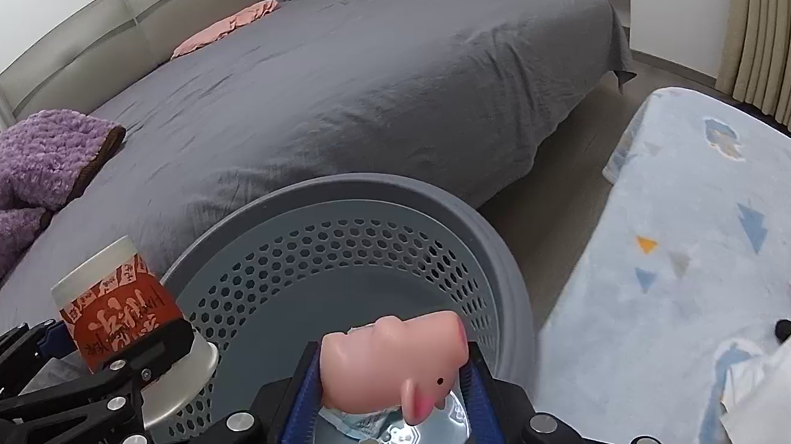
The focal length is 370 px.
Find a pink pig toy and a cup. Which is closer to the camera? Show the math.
Pink pig toy: at (391, 362), depth: about 9.8 cm
Cup: at (112, 300), depth: about 12.5 cm
Comparison: 9.8 < 12.5
Closer to the camera: pink pig toy
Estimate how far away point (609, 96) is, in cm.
118.3
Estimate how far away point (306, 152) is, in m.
0.358
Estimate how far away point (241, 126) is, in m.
0.377
